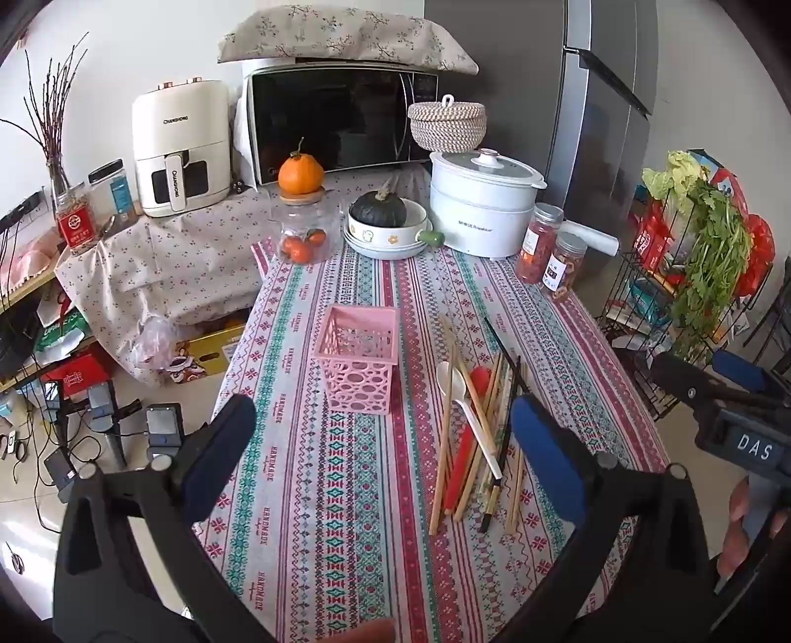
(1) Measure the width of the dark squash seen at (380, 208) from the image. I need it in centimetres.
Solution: Around 10.1 cm, I'd say.
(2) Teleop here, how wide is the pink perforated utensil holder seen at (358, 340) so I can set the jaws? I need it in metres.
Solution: Around 0.073 m, I'd say.
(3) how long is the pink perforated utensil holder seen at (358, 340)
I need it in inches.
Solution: Probably 4.6 in.
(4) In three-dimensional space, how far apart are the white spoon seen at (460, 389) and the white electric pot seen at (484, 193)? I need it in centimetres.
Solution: That's roughly 33.8 cm.
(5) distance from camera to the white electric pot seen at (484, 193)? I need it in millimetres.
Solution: 481 mm from the camera.
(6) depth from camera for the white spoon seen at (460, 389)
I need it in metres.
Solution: 0.349 m, roughly.
